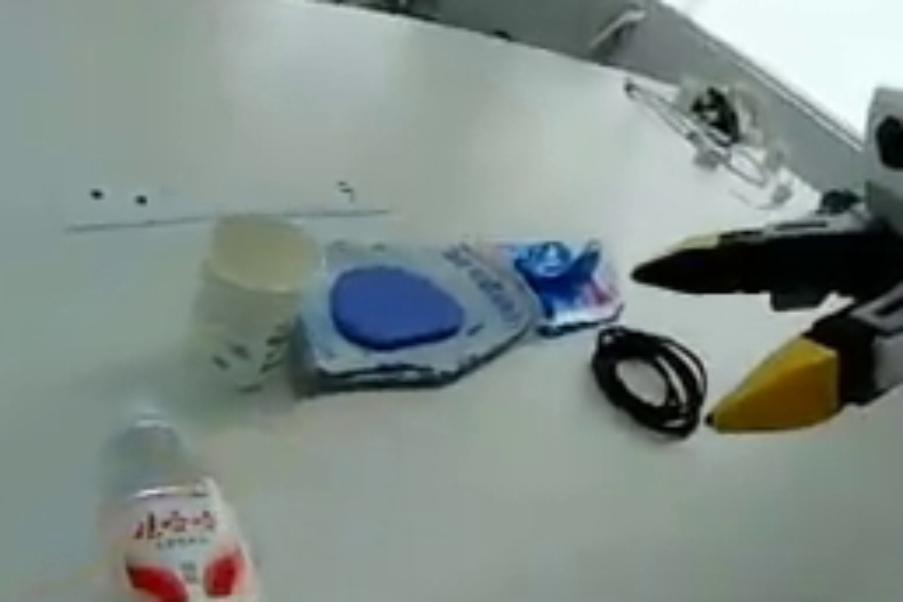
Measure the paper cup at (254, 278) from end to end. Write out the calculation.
True span ≈ 9.4 cm
Edge pixels: (217, 377), (277, 220)
Apparent span = sqrt((277 - 217)^2 + (377 - 220)^2) = 168 px
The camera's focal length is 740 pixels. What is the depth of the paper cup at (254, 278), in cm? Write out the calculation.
Depth = focal length * true span / apparent span = 740 * 9.4 / 168 = 41.4 cm
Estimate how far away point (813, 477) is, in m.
0.599
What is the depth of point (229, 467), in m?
0.366
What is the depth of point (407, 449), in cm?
43.0
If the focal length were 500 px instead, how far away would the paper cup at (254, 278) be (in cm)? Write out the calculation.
Depth = focal length * true span / apparent span = 500 * 9.4 / 168 = 28.0 cm
